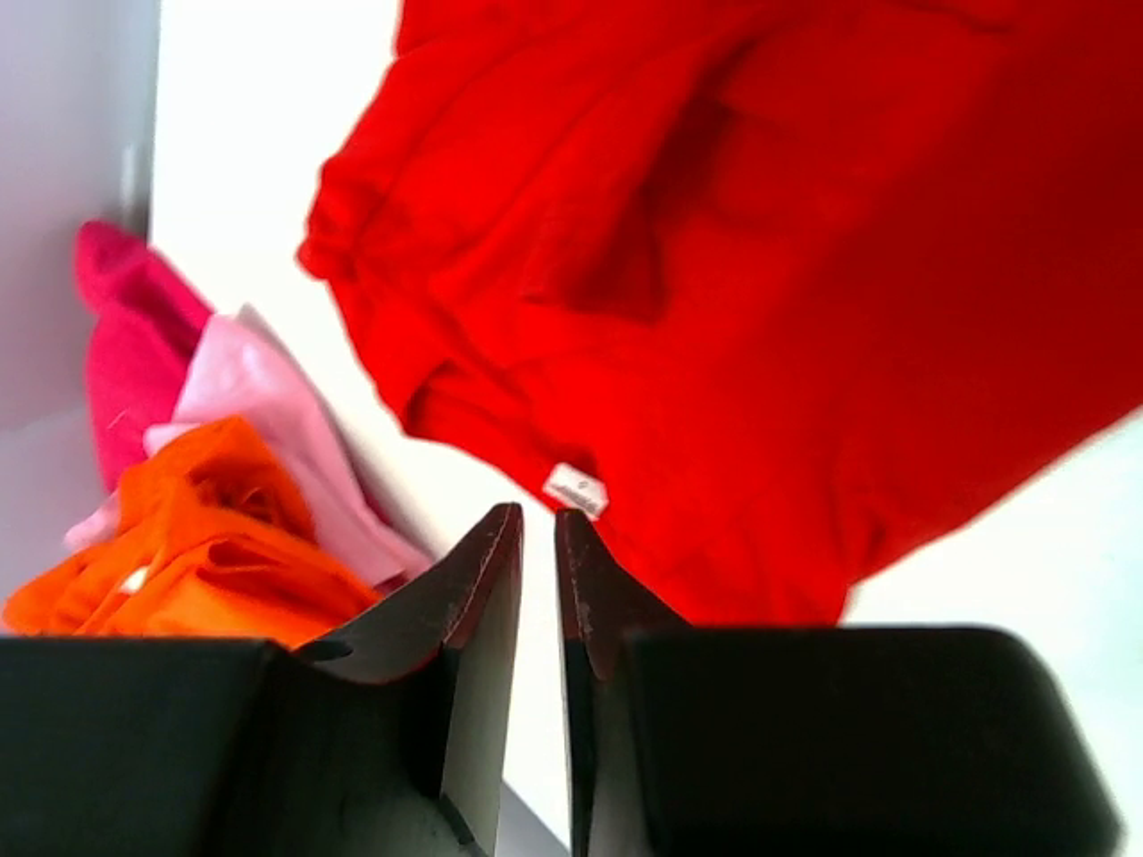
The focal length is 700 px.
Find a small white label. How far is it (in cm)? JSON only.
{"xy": [568, 482], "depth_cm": 29.4}
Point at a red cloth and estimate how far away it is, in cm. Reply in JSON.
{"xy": [783, 266], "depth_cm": 21.2}
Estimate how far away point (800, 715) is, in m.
0.032
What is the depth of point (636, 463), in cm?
26.6
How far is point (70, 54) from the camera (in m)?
0.344
